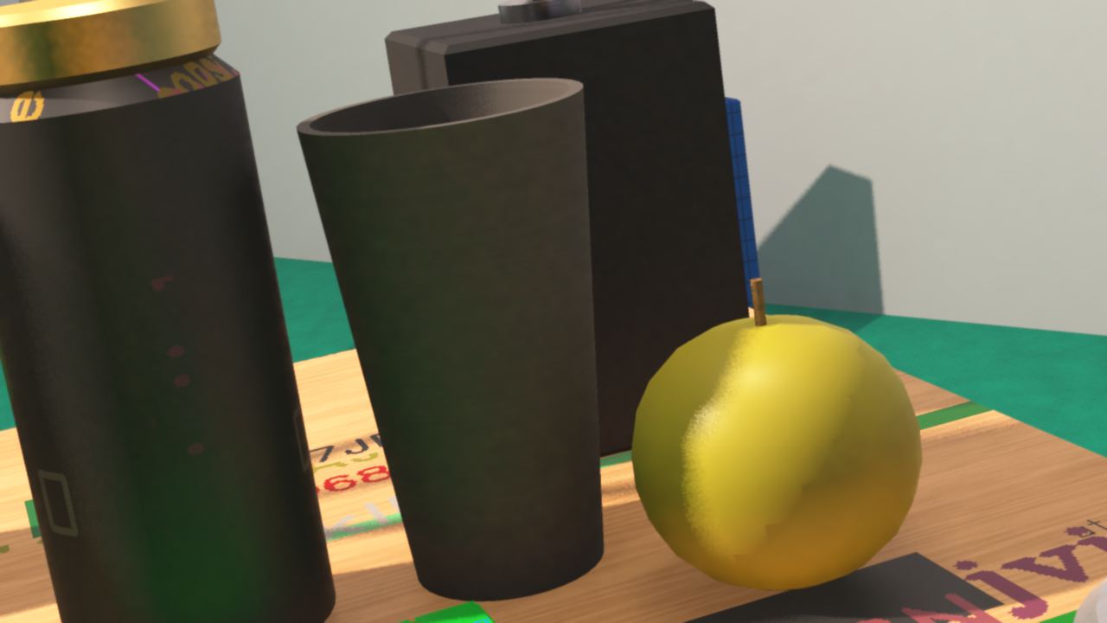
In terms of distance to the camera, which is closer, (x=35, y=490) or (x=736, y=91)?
(x=35, y=490)

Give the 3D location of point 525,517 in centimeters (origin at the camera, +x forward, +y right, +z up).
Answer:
(38.8, -0.6, -4.6)

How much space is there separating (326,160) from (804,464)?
0.12 metres

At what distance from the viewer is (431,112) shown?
1.366 ft

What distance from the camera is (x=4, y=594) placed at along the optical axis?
439mm

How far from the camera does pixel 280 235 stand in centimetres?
430.2

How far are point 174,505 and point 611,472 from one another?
0.15 metres

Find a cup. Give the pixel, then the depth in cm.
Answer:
(473, 322), 37.0 cm

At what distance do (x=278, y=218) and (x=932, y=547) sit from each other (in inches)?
156.91

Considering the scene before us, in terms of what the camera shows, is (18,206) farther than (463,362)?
No

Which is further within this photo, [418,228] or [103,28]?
[418,228]

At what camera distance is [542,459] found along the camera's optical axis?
385 millimetres

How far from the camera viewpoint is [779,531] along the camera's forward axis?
35.2cm

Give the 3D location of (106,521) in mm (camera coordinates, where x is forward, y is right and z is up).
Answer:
(353, -92, -43)

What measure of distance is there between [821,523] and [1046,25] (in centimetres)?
254.5

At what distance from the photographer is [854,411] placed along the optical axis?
35.3 cm

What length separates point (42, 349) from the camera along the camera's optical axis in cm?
34.6

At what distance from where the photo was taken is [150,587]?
0.36 metres
